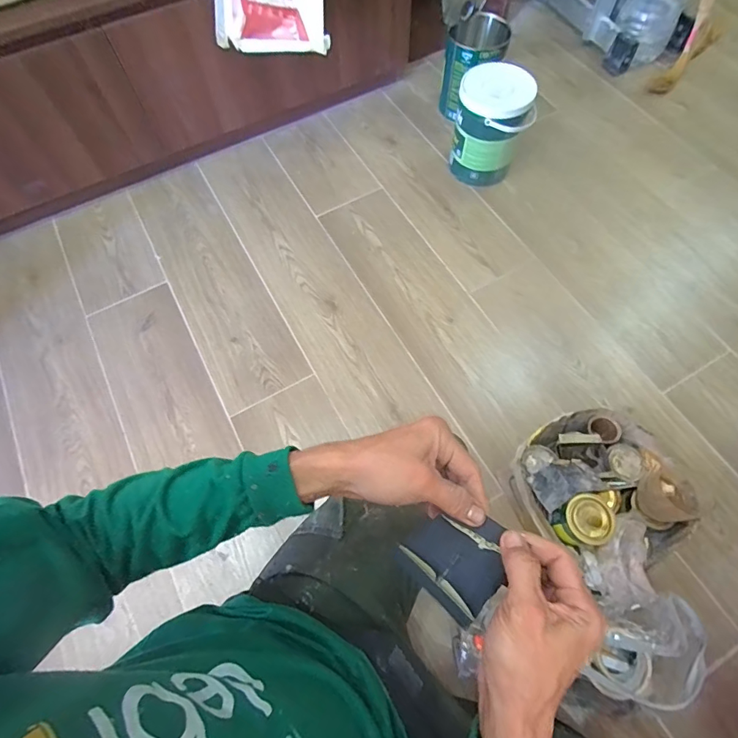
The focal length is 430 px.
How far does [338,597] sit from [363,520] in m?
0.093

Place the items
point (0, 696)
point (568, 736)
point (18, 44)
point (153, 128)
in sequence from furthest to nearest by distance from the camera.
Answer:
1. point (153, 128)
2. point (18, 44)
3. point (568, 736)
4. point (0, 696)

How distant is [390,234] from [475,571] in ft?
2.961

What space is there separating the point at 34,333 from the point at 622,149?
5.052 feet

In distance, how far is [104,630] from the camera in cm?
75.0

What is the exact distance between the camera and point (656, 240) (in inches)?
39.86

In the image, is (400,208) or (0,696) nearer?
(0,696)

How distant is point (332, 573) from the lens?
0.525 meters

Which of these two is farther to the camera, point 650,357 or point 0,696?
point 650,357

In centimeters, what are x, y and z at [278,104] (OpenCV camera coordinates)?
(-24.6, -72.1, 116.9)

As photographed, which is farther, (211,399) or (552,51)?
(552,51)

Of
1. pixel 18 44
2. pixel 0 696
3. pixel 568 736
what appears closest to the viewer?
pixel 0 696

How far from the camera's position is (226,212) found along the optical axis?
1.123 m

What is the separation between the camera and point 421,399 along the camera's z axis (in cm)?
90.6

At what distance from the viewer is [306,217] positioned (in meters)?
1.105

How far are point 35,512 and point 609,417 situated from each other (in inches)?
32.08

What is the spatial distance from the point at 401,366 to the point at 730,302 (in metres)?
0.742

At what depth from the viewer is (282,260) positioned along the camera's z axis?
3.464 ft

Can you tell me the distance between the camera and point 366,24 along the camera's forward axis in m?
1.108

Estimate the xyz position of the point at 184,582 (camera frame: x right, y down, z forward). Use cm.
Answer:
(-33.8, 39.1, 78.6)

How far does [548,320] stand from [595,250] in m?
0.235

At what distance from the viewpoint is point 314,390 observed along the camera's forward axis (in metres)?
0.923

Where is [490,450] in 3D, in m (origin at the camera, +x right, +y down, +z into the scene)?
(0.240, 0.161, 0.846)
